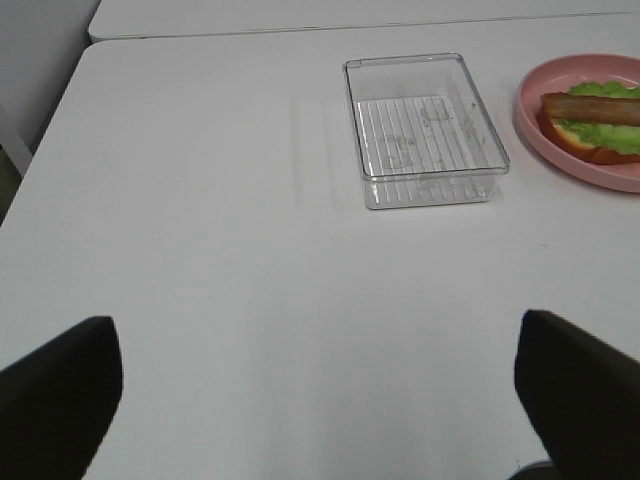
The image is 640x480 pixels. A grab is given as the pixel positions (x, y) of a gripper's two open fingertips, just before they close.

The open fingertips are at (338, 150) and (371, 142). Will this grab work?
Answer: Yes

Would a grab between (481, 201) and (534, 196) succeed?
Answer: No

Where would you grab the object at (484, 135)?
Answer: [[450, 129], [497, 125]]

